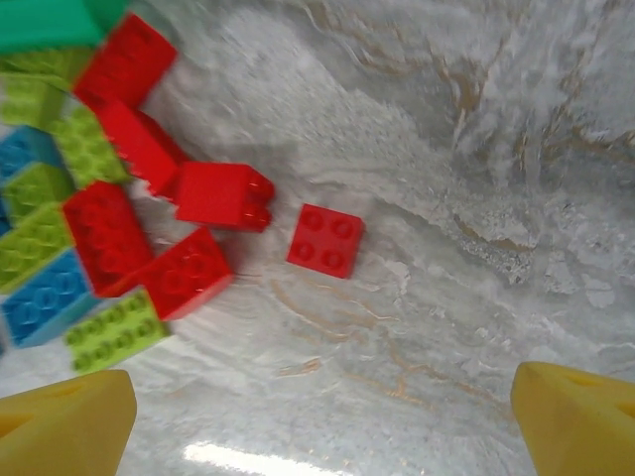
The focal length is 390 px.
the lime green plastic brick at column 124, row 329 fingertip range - 0.178 metres.
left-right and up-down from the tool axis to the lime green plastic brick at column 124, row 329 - 0.115 metres to the left and 0.074 metres down.
